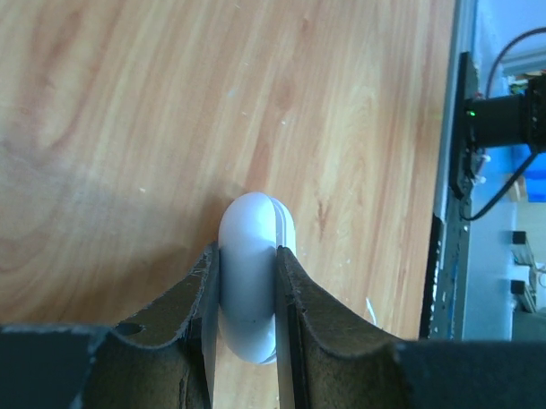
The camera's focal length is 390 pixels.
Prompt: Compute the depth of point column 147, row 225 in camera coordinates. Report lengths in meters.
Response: 0.137 meters, roughly.

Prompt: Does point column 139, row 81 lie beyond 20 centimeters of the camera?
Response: no

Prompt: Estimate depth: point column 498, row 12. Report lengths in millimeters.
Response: It's about 711 millimeters away.

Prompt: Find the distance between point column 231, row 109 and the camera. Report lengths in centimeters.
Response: Close to 17.4 centimeters.

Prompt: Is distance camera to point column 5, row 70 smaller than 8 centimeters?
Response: no

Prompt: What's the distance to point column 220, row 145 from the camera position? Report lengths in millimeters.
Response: That's 167 millimeters.

